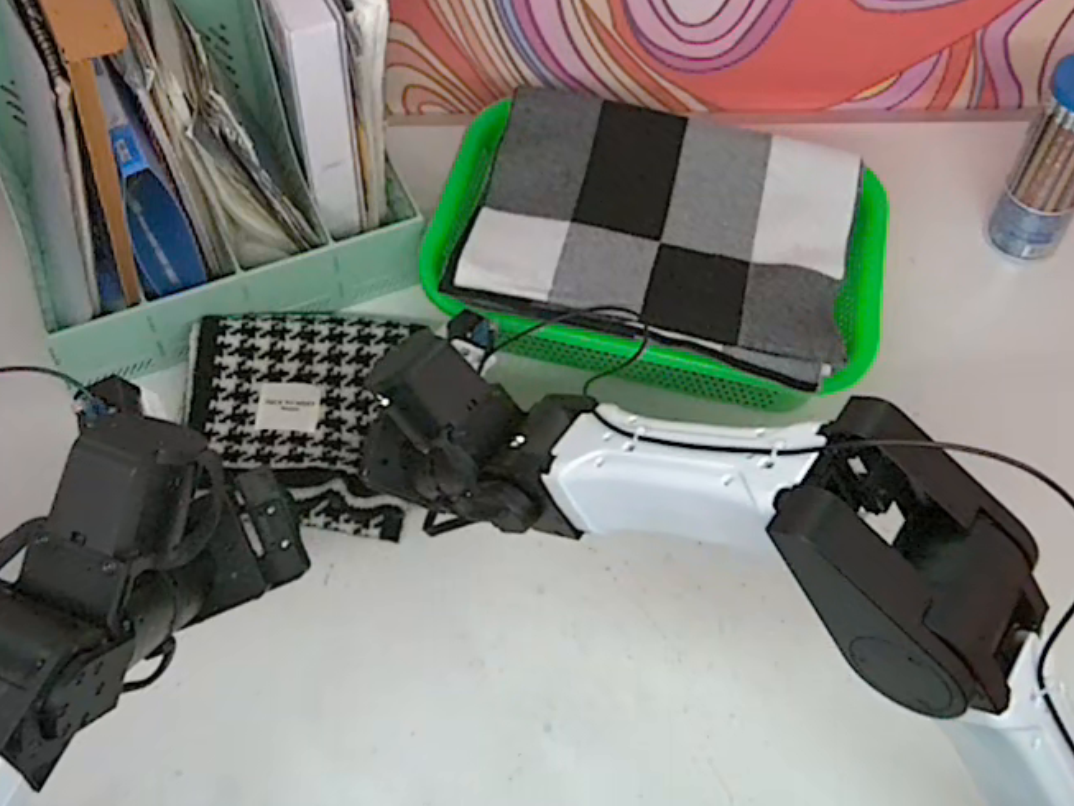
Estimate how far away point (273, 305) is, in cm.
102.3
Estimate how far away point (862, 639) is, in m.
0.55
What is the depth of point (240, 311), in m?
1.01
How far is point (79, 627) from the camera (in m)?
0.53
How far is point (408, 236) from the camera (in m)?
1.03
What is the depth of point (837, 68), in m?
1.22
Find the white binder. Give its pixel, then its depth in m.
(250, 219), 1.055 m
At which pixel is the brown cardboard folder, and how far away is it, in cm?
(91, 35), 81.2 cm
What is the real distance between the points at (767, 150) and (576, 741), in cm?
49.3
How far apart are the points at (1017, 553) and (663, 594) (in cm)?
38.0
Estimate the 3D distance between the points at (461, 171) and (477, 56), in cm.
19.9
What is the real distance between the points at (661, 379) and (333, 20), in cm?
39.3
